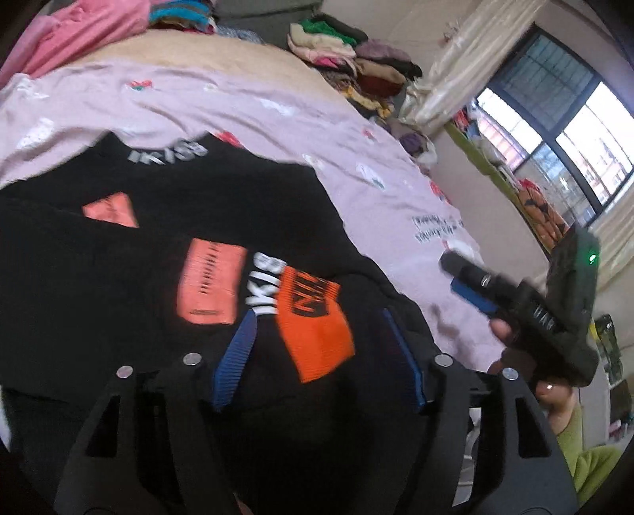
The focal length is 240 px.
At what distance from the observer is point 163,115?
25.8cm

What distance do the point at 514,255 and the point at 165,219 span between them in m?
1.90

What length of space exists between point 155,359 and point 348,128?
636 millimetres

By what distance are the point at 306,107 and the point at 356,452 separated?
0.64 metres

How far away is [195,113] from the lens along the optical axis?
11.49 inches

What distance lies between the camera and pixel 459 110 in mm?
1392

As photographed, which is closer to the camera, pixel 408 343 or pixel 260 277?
pixel 408 343

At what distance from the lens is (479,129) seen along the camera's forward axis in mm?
1644

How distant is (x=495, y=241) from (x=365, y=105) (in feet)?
4.45

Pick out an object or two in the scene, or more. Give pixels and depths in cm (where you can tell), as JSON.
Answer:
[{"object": "small black sweater", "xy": [119, 253], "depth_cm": 12.7}, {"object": "pink bed sheet", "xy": [277, 119], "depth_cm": 40.7}, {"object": "window", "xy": [554, 119]}]

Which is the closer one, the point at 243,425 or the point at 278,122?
the point at 243,425

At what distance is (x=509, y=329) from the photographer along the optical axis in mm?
159

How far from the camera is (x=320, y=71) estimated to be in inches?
49.75

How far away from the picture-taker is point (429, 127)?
4.963 ft

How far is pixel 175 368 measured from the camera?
0.216 feet

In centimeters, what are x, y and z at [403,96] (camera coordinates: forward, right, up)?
(159.8, 70.8, 126.1)

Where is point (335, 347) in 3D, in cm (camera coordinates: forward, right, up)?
(17.7, 1.4, -7.3)

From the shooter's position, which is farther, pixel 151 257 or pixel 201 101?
pixel 201 101
